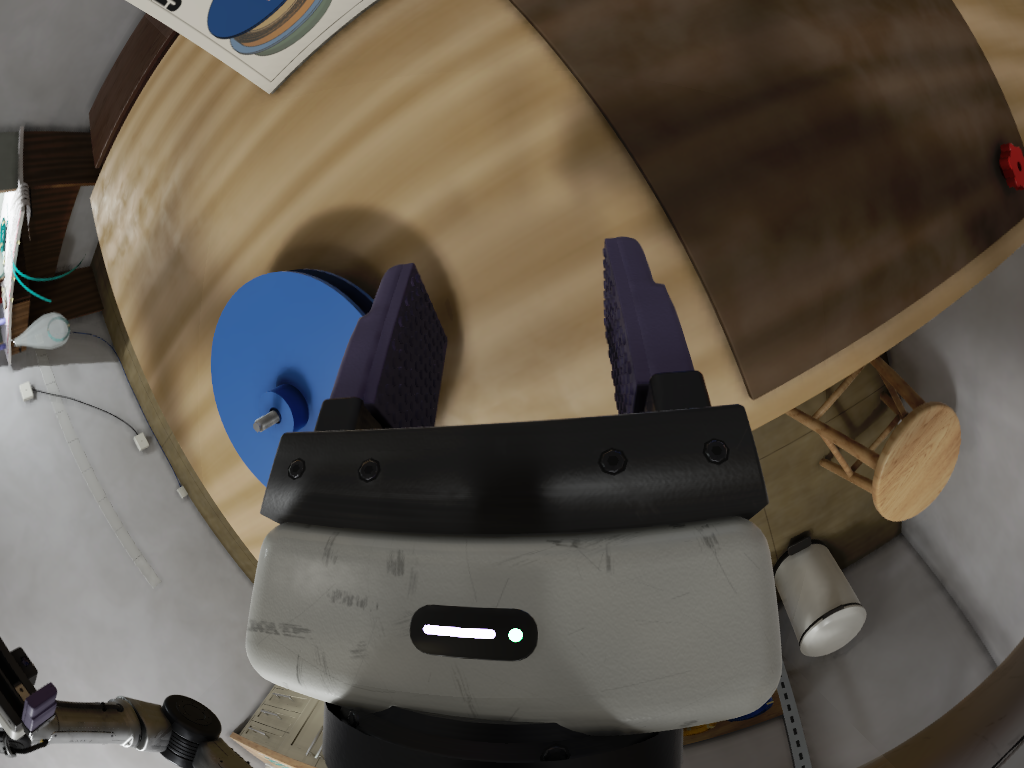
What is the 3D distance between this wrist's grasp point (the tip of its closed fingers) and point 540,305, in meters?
0.115

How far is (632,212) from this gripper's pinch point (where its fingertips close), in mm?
130

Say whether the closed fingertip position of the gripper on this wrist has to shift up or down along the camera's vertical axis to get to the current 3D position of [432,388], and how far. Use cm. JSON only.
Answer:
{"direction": "down", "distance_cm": 3.1}

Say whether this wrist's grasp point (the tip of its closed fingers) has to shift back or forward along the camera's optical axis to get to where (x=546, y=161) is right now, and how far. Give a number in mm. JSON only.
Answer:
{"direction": "forward", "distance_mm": 84}

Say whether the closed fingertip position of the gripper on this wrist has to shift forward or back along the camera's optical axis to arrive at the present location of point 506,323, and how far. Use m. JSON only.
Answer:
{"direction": "forward", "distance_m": 0.120}

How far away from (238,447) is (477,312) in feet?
0.710

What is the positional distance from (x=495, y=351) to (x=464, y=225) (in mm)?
82

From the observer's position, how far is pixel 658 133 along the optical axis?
18.7 cm

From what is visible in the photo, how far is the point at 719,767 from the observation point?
731 mm

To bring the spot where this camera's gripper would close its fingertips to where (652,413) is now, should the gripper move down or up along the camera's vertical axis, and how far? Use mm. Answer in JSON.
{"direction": "down", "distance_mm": 35}

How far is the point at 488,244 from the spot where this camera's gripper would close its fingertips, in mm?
121

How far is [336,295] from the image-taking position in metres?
0.206

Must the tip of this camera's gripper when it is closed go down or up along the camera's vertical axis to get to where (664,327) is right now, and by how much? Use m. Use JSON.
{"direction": "down", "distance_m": 0.017}

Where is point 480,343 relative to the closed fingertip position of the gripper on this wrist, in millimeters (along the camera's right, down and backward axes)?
(-22, 3, -127)

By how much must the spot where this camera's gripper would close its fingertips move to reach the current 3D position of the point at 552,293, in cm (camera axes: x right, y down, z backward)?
(2.3, -2.5, -10.9)

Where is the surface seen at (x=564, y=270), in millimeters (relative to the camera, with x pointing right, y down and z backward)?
(31, -68, -231)

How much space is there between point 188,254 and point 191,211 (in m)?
0.042

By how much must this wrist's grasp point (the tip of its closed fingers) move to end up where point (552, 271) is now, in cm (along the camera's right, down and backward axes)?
(2.3, -3.8, -10.4)

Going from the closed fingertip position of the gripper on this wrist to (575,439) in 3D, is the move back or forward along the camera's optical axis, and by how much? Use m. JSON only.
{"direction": "back", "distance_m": 0.062}

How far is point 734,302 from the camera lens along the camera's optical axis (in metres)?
0.208
